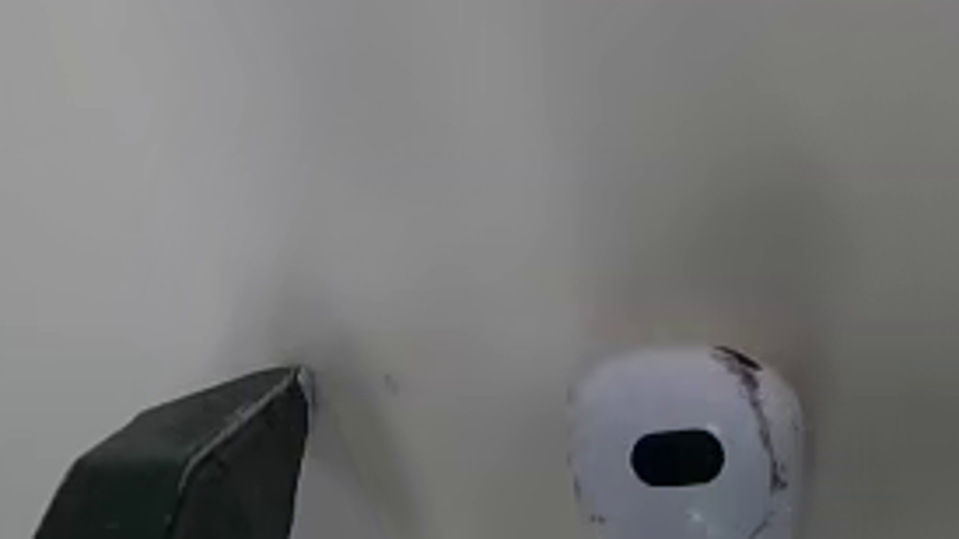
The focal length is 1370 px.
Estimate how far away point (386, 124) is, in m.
0.099
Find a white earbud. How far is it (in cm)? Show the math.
Position in the image: (687, 435)
Edges: (600, 526), (792, 526)
Apparent size = 792 − 600 = 192 px
True size ≈ 1.4 cm
Depth = focal length × true size ÷ apparent size = 1370 × 1.4 ÷ 192 = 10.0 cm
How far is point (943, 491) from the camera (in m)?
0.104
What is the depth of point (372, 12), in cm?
9.7
